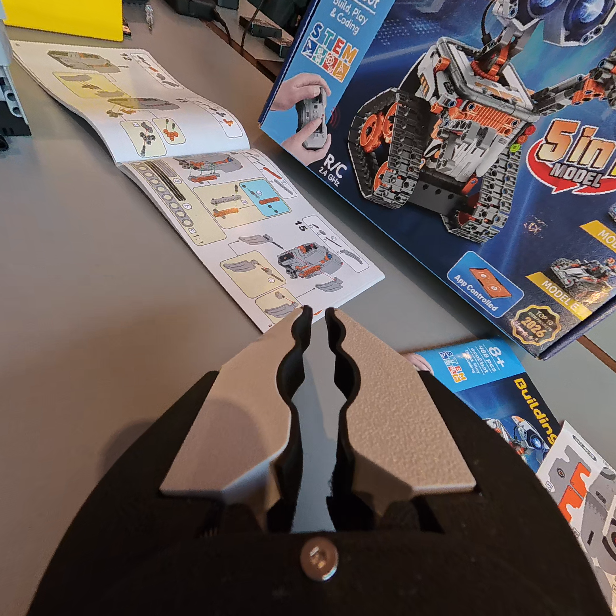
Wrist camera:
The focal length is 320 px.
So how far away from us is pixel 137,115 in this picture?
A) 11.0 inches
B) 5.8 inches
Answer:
A
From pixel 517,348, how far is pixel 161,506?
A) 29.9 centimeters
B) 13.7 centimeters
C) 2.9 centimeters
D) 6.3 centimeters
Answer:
A
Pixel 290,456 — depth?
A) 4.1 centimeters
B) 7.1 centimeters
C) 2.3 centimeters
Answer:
B
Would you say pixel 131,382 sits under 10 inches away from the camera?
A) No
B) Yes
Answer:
B
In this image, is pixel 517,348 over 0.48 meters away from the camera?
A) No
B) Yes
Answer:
A
